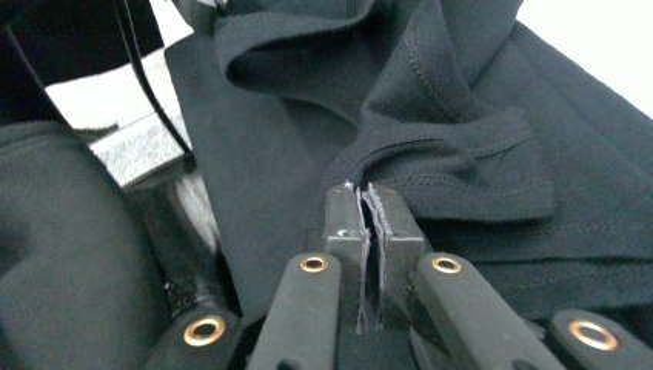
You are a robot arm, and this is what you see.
From the lens, pixel (447,295) is about 6.1 cm away.
Relative to the camera, pixel (587,88) sits at a depth of 16.4 cm.
Comparing pixel (598,228) and pixel (581,151), the more distant object is pixel (581,151).
